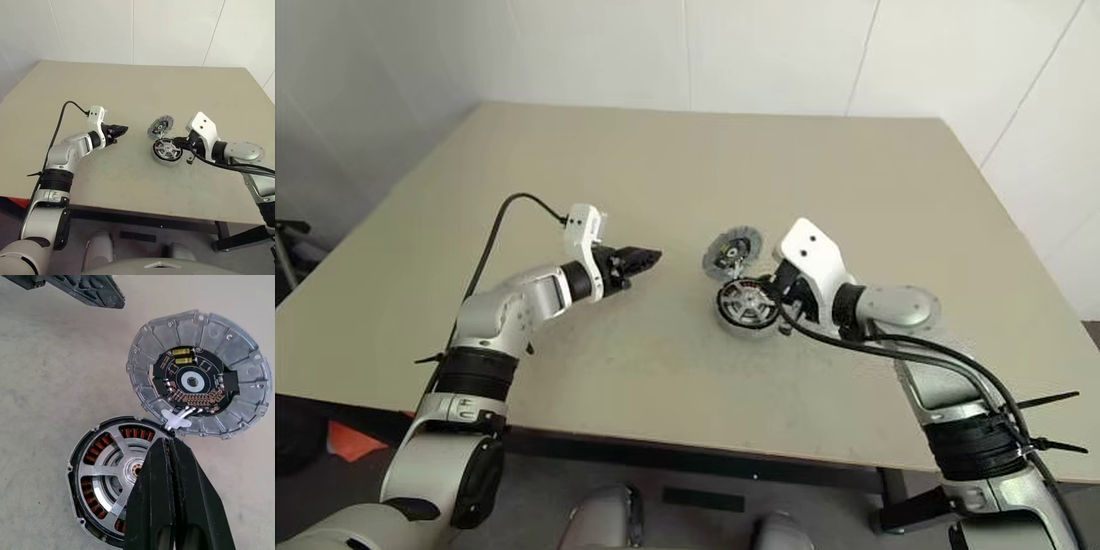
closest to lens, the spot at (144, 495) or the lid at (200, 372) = spot at (144, 495)
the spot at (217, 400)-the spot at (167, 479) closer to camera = spot at (167, 479)
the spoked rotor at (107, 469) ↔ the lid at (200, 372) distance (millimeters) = 75
